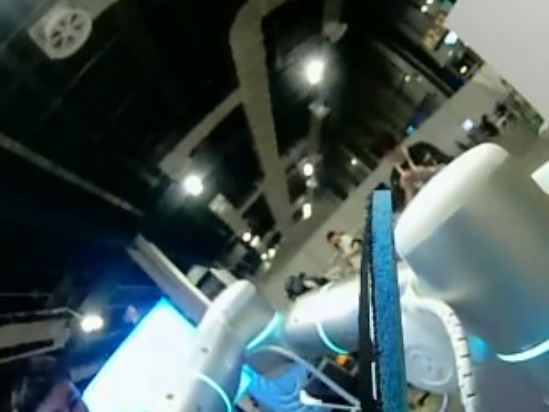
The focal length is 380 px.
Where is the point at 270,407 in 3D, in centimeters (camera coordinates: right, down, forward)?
(-12.5, 181.7, 311.6)

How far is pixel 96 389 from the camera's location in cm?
164.2

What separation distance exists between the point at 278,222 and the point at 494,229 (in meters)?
7.67

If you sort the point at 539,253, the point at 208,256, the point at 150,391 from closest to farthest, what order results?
the point at 539,253
the point at 150,391
the point at 208,256

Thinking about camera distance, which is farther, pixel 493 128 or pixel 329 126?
pixel 329 126

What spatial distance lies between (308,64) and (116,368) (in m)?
6.56

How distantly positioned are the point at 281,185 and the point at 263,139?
3.528 ft

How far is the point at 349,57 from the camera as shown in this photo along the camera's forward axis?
7.54 meters

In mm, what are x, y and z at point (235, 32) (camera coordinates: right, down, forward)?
(-817, -2776, 5610)

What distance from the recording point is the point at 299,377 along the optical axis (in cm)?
298.3

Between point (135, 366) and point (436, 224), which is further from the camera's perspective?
point (135, 366)

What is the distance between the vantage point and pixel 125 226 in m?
6.66

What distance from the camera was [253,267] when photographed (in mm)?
7590

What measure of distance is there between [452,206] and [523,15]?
6.19m

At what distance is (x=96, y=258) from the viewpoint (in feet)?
21.10

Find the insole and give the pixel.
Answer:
(381, 334)

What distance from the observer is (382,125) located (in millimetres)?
7741

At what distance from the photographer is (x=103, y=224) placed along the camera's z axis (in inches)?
245.66
